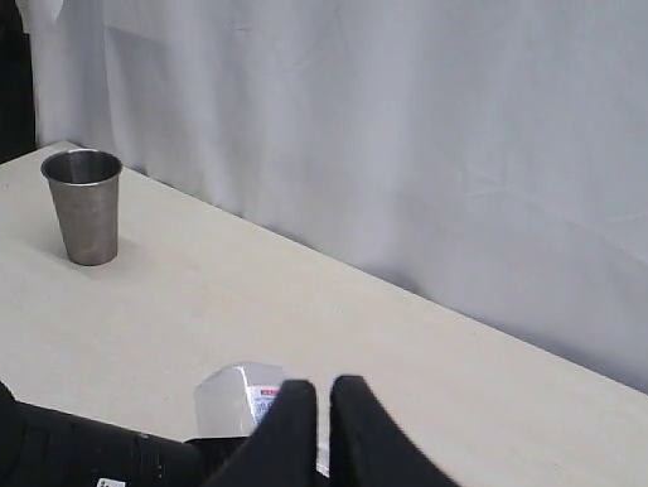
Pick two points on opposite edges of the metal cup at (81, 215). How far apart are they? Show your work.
Physical span ~ 14.3 cm
Endpoints: (81, 149), (81, 264)
Span in pixels = 264 - 149 = 115 px
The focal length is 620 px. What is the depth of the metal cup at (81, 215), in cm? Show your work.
Distance = focal length * physical span / span in pixels = 620 * 14.3 / 115 = 77.1 cm
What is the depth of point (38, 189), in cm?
91.0
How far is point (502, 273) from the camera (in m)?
0.755
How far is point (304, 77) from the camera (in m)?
0.759
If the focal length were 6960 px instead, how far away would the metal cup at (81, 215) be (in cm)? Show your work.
Distance = focal length * physical span / span in pixels = 6960 * 14.3 / 115 = 865.5 cm
